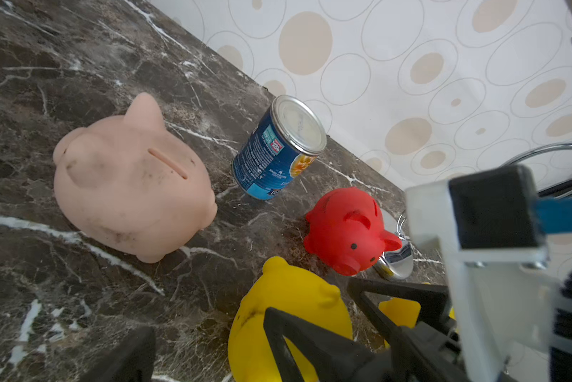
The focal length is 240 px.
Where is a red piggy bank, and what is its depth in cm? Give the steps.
Pixel: (349, 238)
Edge pixels: (312, 254), (380, 209)
Apparent size = √((380 − 312)² + (254 − 209)²) = 82 px
Physical size ≈ 10.8 cm
Distance from the camera = focal length × physical size ÷ apparent size = 240 × 10.8 ÷ 82 = 31.6 cm
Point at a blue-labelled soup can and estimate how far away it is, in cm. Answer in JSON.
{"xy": [284, 144], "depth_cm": 27.5}
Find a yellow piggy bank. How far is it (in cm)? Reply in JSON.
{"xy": [289, 288], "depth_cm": 20.1}
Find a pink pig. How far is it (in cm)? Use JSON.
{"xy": [135, 195], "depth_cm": 16.3}
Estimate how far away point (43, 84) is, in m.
0.252
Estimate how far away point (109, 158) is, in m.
0.152
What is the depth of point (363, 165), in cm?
61.1
